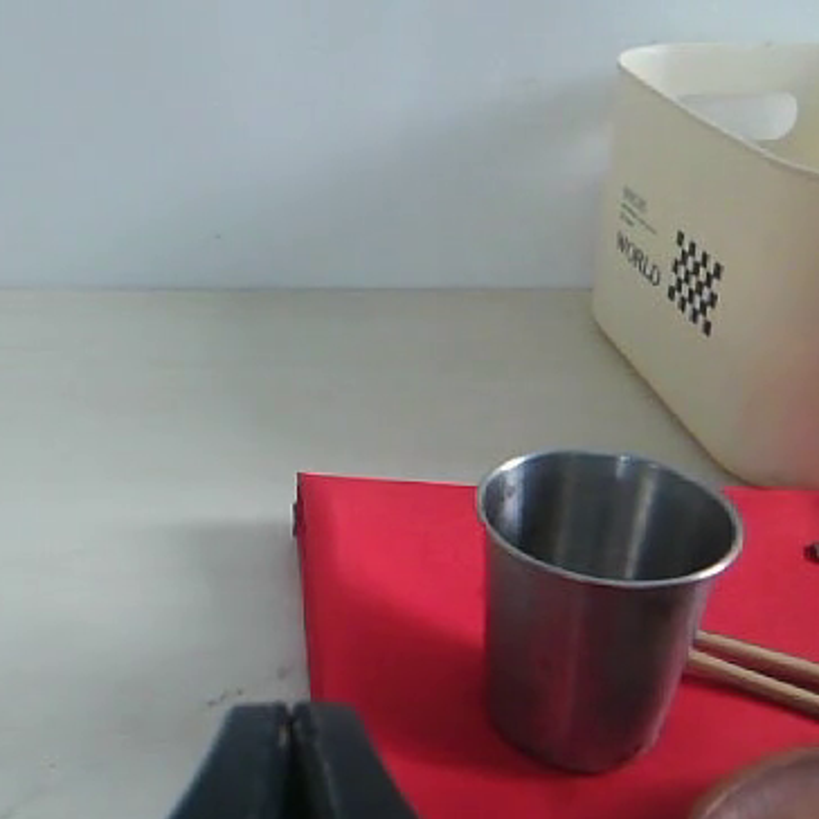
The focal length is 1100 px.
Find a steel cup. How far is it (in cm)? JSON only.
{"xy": [608, 597], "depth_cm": 30.1}
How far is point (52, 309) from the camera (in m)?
0.64
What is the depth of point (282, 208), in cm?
64.1
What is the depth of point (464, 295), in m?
0.66
